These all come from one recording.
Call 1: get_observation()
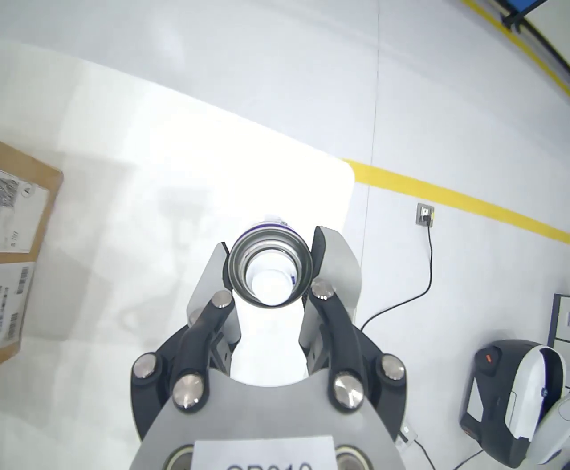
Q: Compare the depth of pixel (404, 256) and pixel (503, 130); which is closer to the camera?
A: pixel (404, 256)
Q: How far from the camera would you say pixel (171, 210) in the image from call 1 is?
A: 0.286 metres
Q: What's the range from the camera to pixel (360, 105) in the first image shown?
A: 1.062 metres
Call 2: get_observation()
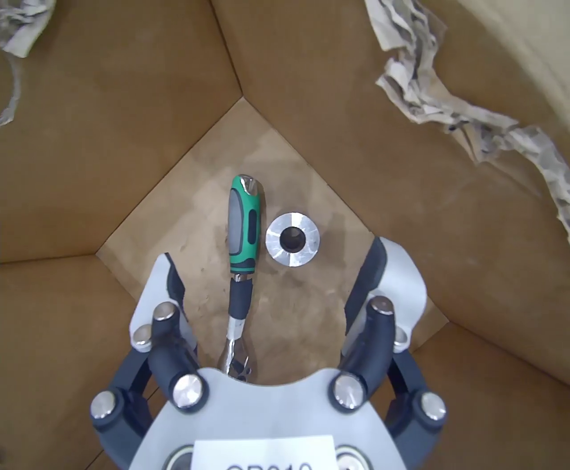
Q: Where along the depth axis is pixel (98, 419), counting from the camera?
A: 0.061 metres
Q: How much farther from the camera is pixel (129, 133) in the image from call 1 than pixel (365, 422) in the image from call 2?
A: 0.215 metres
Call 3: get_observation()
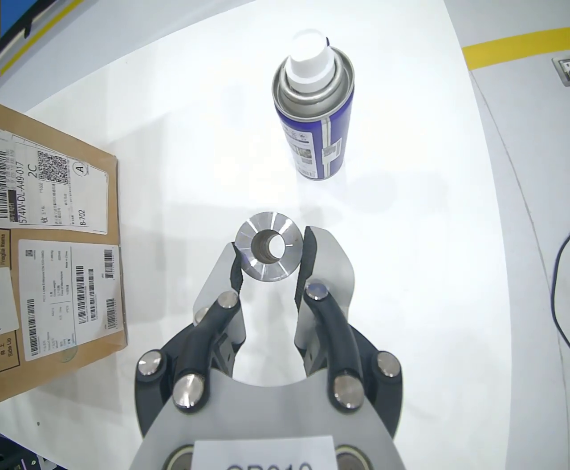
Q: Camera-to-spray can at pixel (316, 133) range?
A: 0.122 metres
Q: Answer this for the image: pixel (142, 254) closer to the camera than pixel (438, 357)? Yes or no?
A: no
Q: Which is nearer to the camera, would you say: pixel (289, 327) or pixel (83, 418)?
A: pixel (289, 327)
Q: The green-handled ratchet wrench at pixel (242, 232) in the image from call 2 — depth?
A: 0.176 metres
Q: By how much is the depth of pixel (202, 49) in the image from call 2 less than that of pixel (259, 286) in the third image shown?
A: 0.078 metres
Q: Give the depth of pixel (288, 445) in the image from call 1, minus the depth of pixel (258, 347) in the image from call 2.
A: -0.160 metres
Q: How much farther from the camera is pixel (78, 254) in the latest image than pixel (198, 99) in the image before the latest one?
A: 0.045 metres
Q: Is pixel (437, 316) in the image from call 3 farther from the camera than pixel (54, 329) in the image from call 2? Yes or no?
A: yes
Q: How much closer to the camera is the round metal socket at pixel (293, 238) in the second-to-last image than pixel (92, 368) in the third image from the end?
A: 0.062 metres
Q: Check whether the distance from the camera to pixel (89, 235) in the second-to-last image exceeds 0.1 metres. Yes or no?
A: yes
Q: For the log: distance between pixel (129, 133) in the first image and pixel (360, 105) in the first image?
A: 1.138 metres
